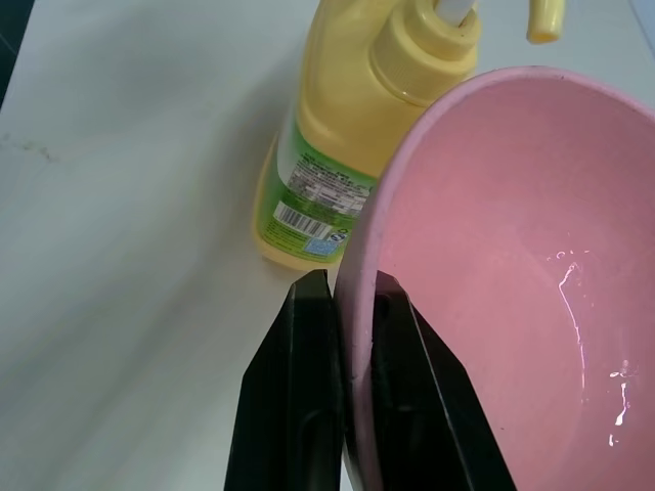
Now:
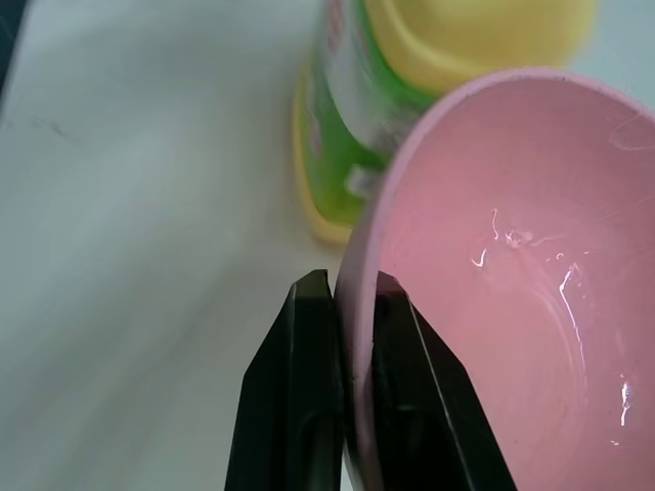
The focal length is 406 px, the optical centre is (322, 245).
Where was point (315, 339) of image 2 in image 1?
on the gripper
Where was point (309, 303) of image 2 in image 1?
on the gripper
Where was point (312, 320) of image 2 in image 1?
on the gripper
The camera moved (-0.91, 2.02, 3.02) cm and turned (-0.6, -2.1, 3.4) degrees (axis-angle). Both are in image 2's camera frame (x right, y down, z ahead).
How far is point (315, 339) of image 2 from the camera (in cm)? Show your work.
Match in image 1: it moves with the camera, so can't triangulate
Depth by eye ~ 6.3 cm
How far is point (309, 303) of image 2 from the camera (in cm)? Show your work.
Match in image 1: it moves with the camera, so can't triangulate
Depth by eye ~ 6.9 cm
